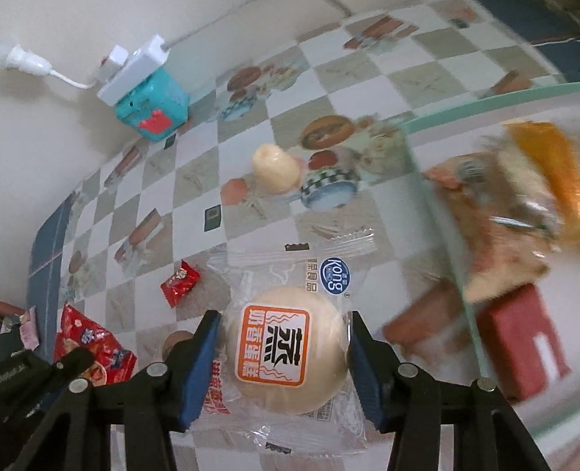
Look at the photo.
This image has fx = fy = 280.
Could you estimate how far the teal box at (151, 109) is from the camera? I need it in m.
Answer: Maybe 0.307 m.
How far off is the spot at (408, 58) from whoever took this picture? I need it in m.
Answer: It's roughly 0.241 m from the lens.
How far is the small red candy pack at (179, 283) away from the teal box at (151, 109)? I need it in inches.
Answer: It comes to 9.3 in.
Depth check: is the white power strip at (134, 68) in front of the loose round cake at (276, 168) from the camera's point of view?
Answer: no
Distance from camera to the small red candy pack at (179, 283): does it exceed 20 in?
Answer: no
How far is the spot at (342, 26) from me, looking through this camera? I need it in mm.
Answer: Estimated at 294 mm.
